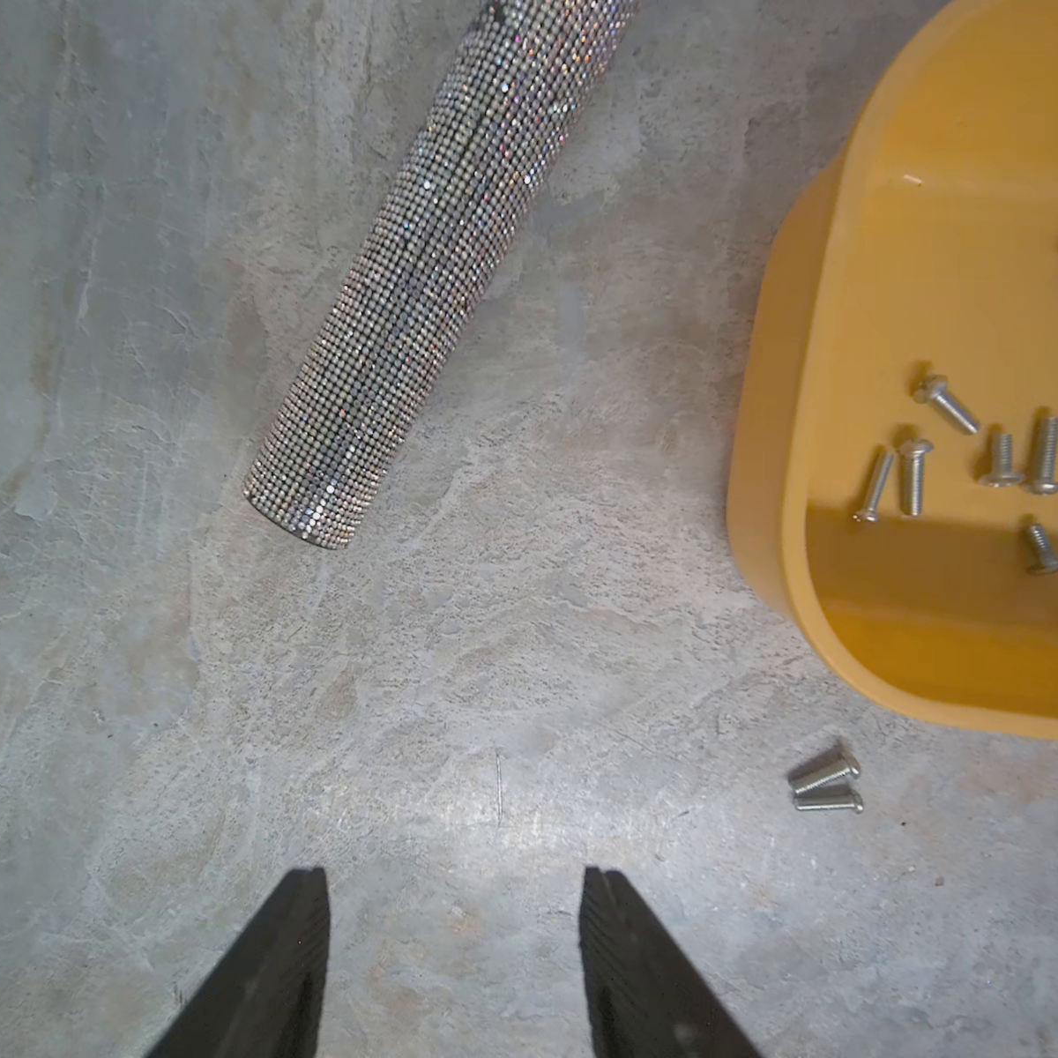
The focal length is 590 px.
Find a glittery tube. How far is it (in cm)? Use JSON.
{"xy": [536, 49], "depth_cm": 15.5}
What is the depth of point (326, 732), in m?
0.222
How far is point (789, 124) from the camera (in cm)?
19.0
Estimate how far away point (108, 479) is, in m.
0.212
